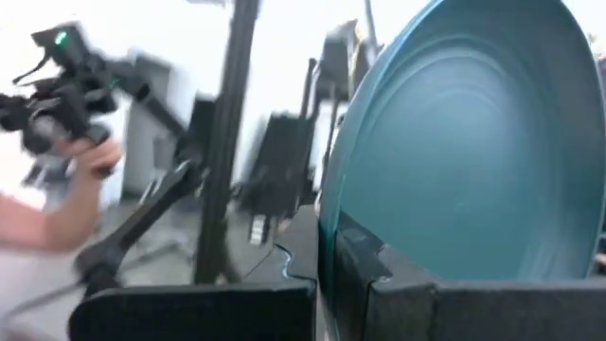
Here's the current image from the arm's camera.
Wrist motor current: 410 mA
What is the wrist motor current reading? The wrist motor current is 410 mA.
Looking at this photo, what's the depth of the point at (x=352, y=245)? I need it in cm. About 7.4 centimeters
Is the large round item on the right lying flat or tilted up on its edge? It is tilted up on its edge.
Depth estimate for the point at (x=476, y=54), please. I need it in cm. About 14.3 centimeters
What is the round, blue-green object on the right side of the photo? A plate
Let me know the depth of the point at (x=436, y=14). I need it in cm. About 12.0 centimeters
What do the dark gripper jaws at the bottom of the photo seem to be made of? They seem to be made of black plastic or rubber.
Where along the depth axis is the teal plate near (x=473, y=151), counting from the camera? I need it in cm. About 15.0 centimeters
